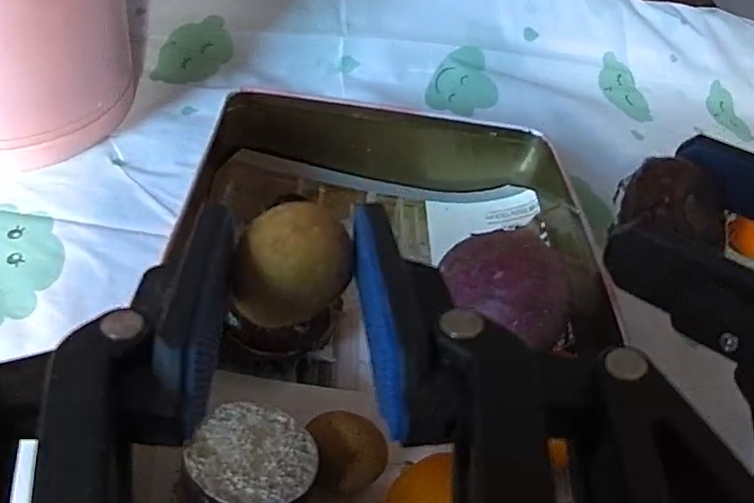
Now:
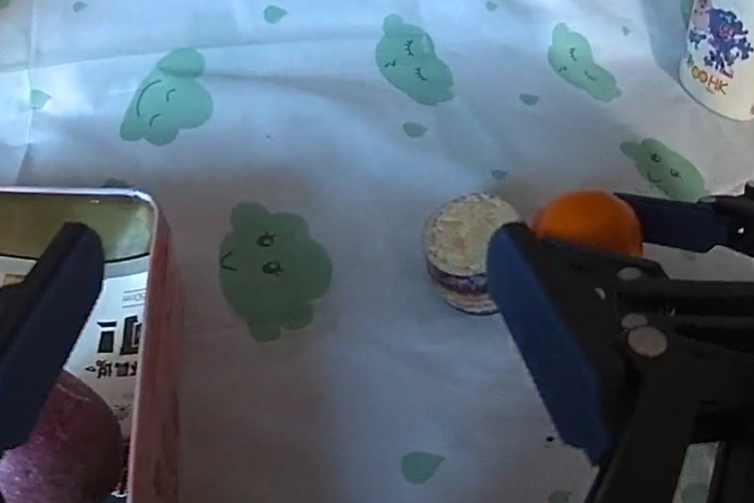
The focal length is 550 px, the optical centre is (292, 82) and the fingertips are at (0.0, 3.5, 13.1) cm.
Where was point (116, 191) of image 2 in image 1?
[518, 128]
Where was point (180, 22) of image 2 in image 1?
[462, 25]
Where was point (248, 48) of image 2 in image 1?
[512, 56]
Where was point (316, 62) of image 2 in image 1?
[560, 77]
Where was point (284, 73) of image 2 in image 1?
[539, 80]
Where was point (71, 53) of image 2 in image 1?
[376, 31]
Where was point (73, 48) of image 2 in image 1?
[378, 27]
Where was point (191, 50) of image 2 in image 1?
[476, 49]
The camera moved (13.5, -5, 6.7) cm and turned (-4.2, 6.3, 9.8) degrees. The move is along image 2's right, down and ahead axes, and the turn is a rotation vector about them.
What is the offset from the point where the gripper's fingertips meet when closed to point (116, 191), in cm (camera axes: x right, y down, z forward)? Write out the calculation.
Match in image 1: (518, 128)
Lens distortion: too large to triangulate
Depth ≈ 17.8 cm
Right of the camera ≈ -6.0 cm
Down from the camera ≈ 3.7 cm
Offset = (right, down, depth) − fingertips = (-6.0, 3.7, 17.8) − (0.0, 3.5, 13.1) = (-6.0, 0.2, 4.7) cm
If I closed now, would that point be between the fingertips? no
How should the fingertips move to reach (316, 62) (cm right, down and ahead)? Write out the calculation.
Match in image 1: (560, 77)
Lens distortion: too large to triangulate
Depth ≈ 32.0 cm
Right of the camera = (x − centre x) × depth / focal length = (316 − 292) × 32.0 / 550 = 1.4 cm
Down from the camera = (y − centre y) × depth / focal length = (62 − 82) × 32.0 / 550 = -1.2 cm
Offset = (right, down, depth) − fingertips = (1.4, -1.2, 32.0) − (0.0, 3.5, 13.1) = (1.4, -4.7, 18.9) cm
If I closed now, would that point be between the fingertips? no
